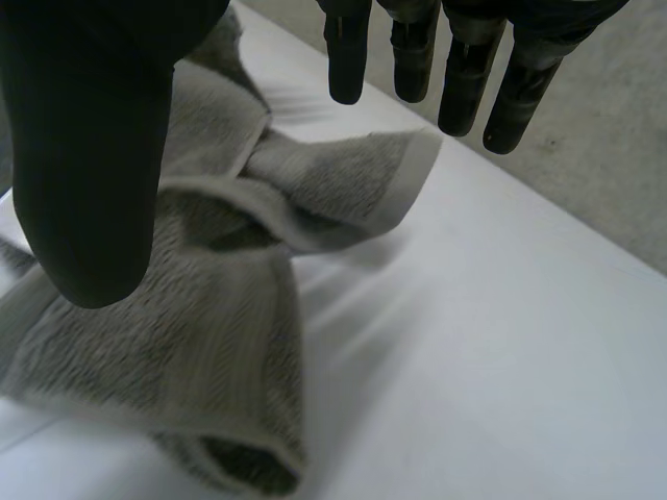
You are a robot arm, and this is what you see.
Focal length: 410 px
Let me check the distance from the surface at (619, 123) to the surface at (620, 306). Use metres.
0.276
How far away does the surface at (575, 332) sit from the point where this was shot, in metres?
0.448
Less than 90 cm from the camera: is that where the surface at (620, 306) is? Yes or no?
yes
